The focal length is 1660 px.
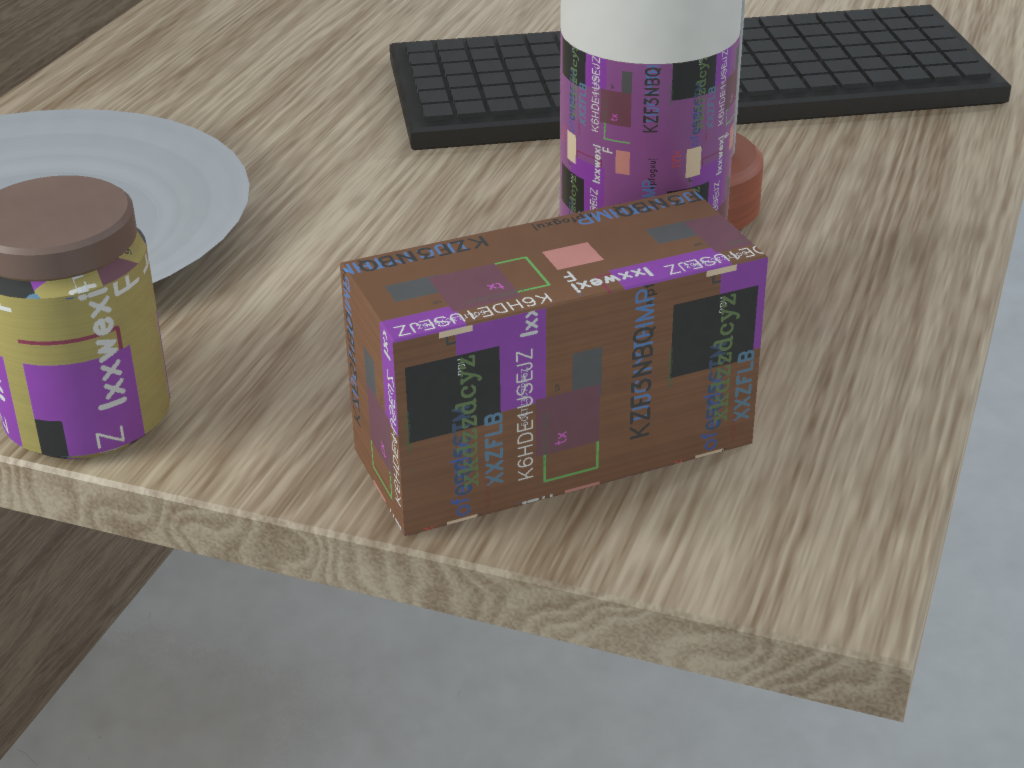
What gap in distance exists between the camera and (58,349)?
2.190ft

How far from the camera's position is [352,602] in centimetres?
161.5

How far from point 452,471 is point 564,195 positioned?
0.499 ft

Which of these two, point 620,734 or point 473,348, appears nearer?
point 473,348

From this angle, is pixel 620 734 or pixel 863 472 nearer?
pixel 863 472

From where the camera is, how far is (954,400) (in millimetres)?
734

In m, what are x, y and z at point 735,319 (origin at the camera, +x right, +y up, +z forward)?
(0.090, 0.026, 0.667)

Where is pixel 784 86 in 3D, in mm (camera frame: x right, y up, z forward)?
(160, 175, 973)

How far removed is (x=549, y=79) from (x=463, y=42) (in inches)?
3.31

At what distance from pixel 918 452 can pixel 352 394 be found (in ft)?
0.788

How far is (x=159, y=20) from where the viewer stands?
3.662ft

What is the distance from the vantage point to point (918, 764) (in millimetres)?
1432

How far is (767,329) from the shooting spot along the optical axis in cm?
78.4

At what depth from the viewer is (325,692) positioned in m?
1.514

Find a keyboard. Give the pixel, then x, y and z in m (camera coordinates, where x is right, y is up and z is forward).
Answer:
[773,83], at (0.155, 0.178, 0.981)

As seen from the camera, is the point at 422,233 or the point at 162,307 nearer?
the point at 162,307

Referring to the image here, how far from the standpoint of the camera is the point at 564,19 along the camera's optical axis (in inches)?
27.16

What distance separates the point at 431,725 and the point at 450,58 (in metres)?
0.686
